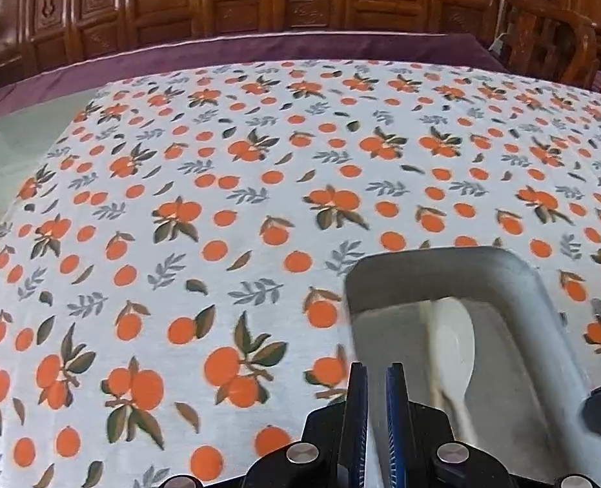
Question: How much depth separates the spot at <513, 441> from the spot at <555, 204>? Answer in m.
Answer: Depth-wise, the spot at <555, 204> exceeds the spot at <513, 441> by 0.153 m.

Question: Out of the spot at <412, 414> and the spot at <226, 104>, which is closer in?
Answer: Of the spot at <412, 414> and the spot at <226, 104>, the shallower in depth is the spot at <412, 414>.

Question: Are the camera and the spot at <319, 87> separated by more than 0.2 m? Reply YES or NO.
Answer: YES

